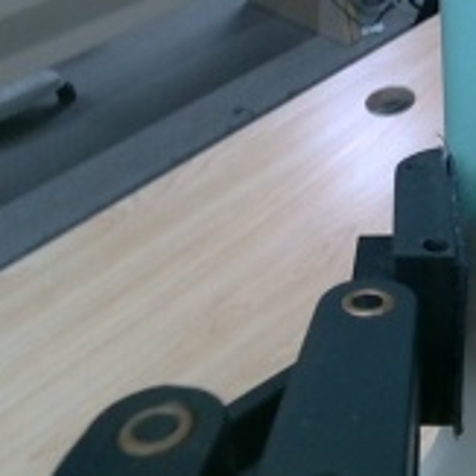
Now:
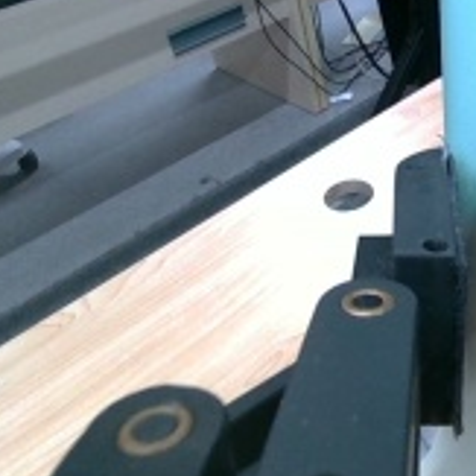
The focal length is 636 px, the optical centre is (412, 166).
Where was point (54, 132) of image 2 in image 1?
[90, 63]
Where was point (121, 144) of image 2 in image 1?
[155, 76]
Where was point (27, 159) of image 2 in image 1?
[65, 90]
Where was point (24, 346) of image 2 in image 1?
[79, 238]
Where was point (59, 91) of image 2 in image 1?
[95, 18]
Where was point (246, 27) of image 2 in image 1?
out of view
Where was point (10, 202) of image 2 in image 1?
[51, 132]
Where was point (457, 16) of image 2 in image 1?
moved
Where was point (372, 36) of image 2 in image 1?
out of view
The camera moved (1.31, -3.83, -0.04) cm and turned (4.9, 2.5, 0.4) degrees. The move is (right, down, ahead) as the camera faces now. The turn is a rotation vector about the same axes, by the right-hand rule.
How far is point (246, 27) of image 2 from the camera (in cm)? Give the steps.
Same point in image 1: out of view, so can't triangulate
Estimated depth ≈ 164.9 cm
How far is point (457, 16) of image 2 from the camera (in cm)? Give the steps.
Same point in image 1: it moved, so can't triangulate
Estimated depth ≈ 8.8 cm
